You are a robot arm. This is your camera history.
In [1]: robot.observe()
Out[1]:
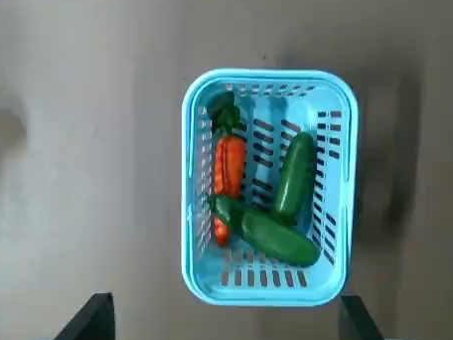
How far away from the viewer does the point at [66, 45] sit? 57.6 centimetres
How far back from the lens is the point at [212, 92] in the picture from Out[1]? 48.7 centimetres
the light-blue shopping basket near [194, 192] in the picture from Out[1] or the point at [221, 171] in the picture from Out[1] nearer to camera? the light-blue shopping basket near [194, 192] in the picture from Out[1]
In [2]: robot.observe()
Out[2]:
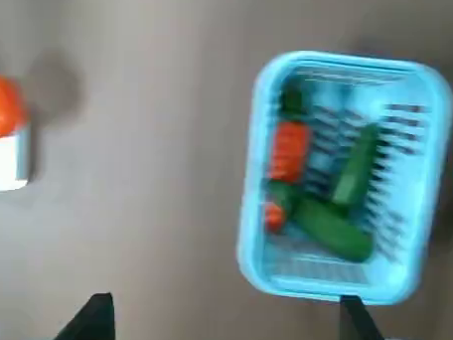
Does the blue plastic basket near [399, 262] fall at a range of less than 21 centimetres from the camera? no
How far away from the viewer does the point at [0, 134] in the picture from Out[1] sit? 60.0 centimetres
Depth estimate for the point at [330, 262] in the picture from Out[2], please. 50.0 centimetres
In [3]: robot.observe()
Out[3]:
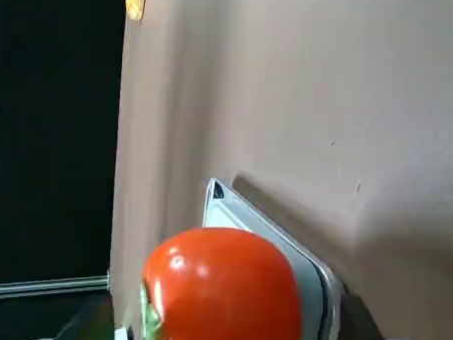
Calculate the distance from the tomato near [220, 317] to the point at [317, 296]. 6.1 centimetres
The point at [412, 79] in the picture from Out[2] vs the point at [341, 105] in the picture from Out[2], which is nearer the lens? the point at [412, 79] in the picture from Out[2]
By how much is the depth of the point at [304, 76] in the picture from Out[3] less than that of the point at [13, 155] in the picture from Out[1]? 35.8 centimetres
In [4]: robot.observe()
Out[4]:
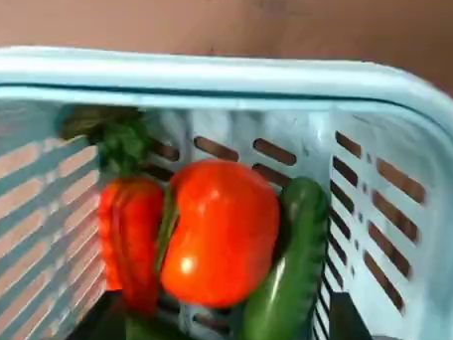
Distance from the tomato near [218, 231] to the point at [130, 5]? 15.1 centimetres
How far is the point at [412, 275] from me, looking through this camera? 15.2 centimetres
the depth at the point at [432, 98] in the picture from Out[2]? 39.7 centimetres
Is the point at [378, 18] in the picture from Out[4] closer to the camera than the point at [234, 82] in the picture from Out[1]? yes
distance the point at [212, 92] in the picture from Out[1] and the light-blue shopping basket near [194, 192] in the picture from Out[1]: 12.9 centimetres
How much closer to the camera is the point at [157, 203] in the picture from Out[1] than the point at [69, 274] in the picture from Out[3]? 84.4 centimetres
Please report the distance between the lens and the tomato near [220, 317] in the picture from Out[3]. 14.3 centimetres
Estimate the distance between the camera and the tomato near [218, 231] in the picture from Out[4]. 20.1 centimetres
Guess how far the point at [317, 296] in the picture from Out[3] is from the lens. 18.3 centimetres
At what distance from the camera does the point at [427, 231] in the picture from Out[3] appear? 15.3 centimetres
